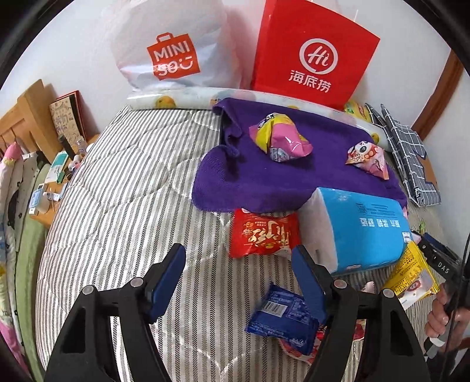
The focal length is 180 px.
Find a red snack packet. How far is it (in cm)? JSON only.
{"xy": [257, 234], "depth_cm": 17.3}
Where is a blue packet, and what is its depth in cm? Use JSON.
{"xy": [283, 316], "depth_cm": 12.4}
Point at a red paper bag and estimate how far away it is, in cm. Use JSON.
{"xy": [314, 55], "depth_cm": 25.2}
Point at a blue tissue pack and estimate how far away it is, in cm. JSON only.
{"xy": [350, 232], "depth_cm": 14.2}
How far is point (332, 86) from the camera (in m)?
0.30
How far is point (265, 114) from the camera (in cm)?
30.9
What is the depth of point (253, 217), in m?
0.19
